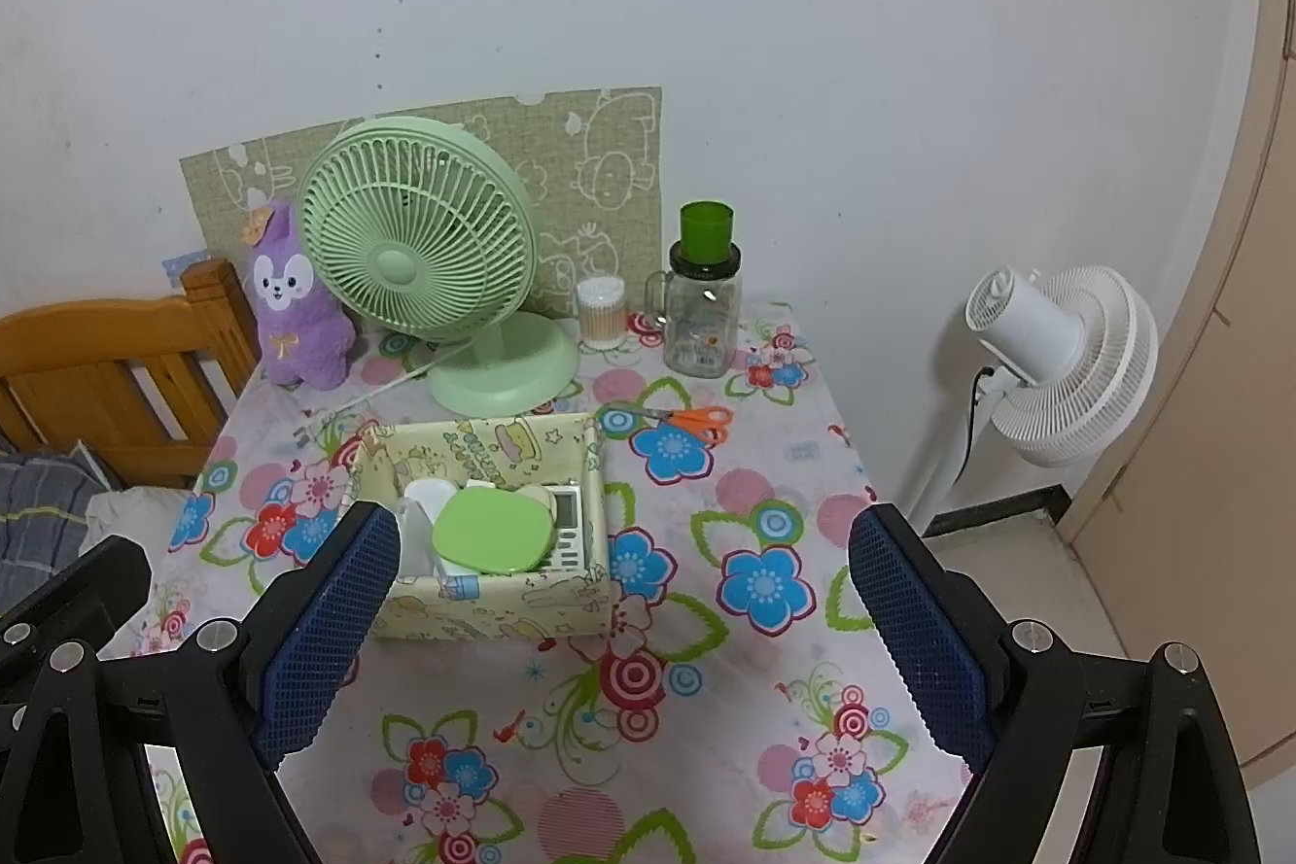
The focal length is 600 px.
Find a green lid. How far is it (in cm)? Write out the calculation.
Location: (705, 221)
Edge pixels: (706, 201), (706, 265)
Span in pixels = 265 - 201 = 64 px
Physical span: about 6.3 cm
Distance = focal length * physical span / span in pixels = 600 * 6.3 / 64 = 59.1 cm
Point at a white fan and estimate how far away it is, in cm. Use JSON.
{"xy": [1072, 339], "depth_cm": 61.3}
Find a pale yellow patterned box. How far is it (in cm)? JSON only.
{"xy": [554, 449], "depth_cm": 49.3}
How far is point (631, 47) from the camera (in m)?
0.574
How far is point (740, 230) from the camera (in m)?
0.718
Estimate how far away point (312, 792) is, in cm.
30.4
